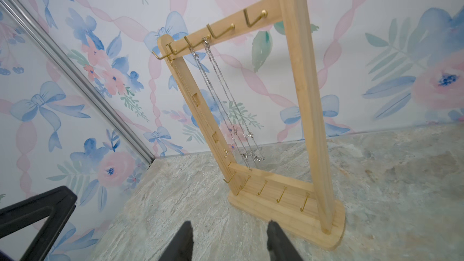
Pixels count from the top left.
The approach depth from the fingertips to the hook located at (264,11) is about 14 cm.
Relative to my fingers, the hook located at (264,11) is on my right.
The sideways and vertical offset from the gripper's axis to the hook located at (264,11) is 3 cm to the right and 10 cm up.
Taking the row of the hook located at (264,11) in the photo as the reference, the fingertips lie below it.
